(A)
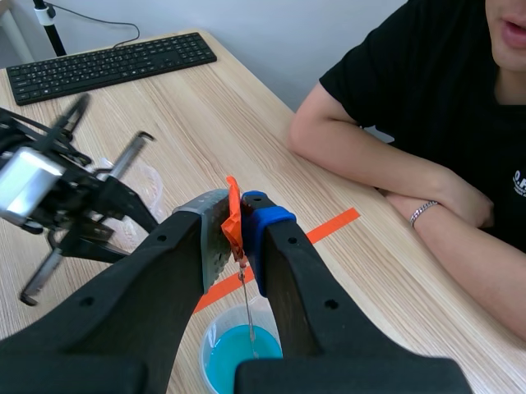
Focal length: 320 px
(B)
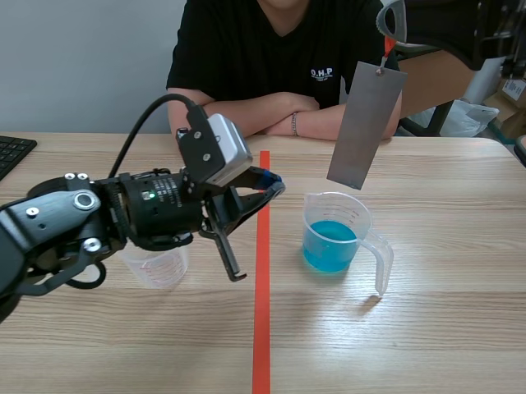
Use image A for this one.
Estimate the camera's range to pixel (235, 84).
707 mm.
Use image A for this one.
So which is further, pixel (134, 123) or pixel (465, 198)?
Pixel (134, 123).
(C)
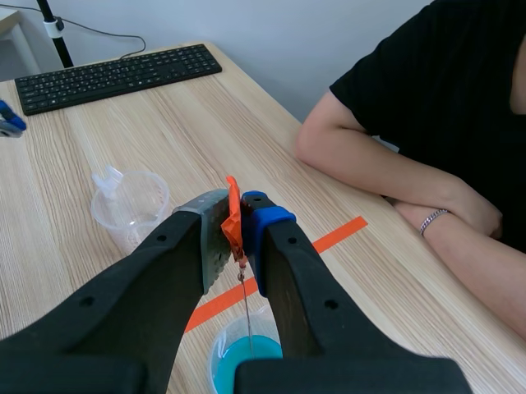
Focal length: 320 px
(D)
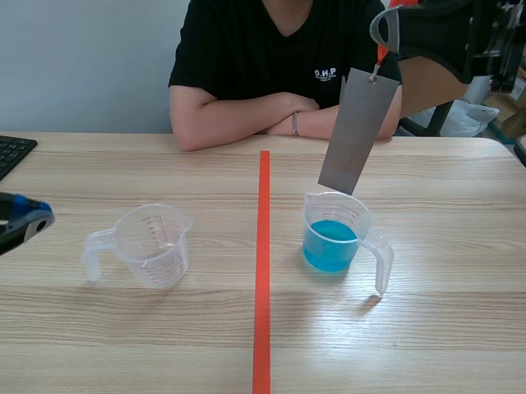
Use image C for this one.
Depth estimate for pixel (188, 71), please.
732 mm.
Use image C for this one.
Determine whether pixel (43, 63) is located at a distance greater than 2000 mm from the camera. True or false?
False.
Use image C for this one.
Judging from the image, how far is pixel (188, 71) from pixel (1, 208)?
453 mm.
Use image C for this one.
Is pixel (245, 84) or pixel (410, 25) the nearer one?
Pixel (410, 25).
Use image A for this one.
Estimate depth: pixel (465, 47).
431 mm.
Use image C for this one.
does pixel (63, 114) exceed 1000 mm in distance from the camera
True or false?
False.
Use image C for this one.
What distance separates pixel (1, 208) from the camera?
473 mm.
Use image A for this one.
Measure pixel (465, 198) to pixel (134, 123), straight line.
585 mm.
